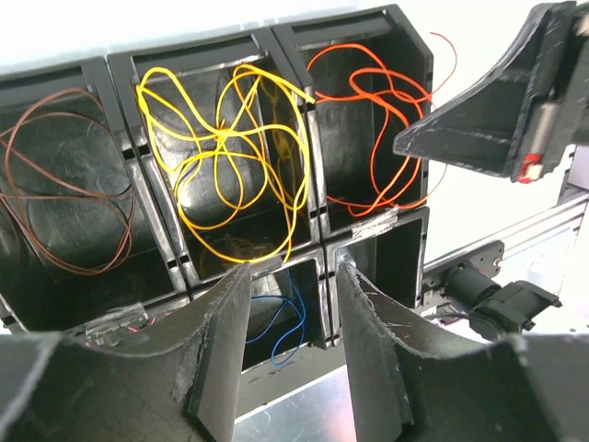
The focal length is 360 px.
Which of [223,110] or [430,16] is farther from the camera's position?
[430,16]

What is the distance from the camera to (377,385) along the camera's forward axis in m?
0.079

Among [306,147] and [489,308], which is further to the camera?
[489,308]

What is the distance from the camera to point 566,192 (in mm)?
635

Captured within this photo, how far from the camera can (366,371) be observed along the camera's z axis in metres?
0.092

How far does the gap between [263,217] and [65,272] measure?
0.185m

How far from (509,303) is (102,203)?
47.6 cm

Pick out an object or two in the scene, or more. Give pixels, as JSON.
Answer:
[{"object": "blue cable", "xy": [303, 319]}]

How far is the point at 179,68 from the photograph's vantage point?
25.3 centimetres

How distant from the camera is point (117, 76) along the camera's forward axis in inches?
9.32

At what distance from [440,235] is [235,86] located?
0.362 metres

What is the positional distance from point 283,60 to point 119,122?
0.124 meters

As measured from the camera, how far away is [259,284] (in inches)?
16.28

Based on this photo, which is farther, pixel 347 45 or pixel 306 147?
pixel 347 45

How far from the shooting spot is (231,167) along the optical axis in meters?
0.341

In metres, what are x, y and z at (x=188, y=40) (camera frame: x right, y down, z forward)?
(-0.080, -0.134, 0.262)

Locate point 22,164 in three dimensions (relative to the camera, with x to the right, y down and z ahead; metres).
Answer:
(-0.211, -0.046, 0.272)

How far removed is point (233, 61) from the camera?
0.865 ft
